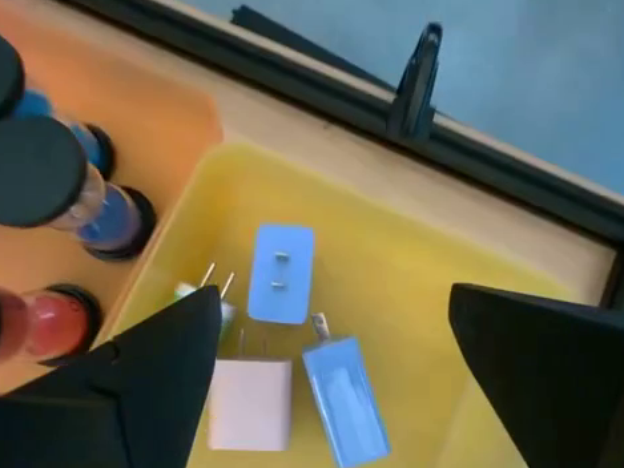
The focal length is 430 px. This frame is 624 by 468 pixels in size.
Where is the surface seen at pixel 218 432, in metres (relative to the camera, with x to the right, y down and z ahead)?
(-0.046, 0.099, 0.215)

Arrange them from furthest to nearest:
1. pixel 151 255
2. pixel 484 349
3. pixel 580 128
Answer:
pixel 580 128 → pixel 151 255 → pixel 484 349

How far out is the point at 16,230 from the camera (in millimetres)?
258

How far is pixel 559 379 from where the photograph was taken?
0.230 feet

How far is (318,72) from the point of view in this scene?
26.8 cm

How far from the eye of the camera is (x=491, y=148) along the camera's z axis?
260mm

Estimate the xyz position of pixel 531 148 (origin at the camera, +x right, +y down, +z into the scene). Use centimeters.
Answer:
(60.2, -23.5, 119.7)

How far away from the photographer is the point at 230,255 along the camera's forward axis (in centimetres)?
26.0

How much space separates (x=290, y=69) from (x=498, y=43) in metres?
1.211

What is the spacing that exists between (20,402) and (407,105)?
24.3 centimetres

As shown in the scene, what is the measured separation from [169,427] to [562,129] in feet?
4.525

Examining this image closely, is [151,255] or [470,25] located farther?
[470,25]

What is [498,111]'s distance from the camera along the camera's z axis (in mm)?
1212

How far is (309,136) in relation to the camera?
0.276 m

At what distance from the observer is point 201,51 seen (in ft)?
0.883

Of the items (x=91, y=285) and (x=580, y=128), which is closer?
(x=91, y=285)

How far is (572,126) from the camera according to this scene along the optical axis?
1.210 meters

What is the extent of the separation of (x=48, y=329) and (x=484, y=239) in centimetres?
24.8

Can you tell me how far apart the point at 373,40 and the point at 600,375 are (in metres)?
1.320

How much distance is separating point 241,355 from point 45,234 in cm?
14.0

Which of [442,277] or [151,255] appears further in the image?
[442,277]

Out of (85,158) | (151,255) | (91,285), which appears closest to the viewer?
(85,158)

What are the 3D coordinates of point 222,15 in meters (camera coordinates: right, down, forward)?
(-0.259, -0.637, 1.245)
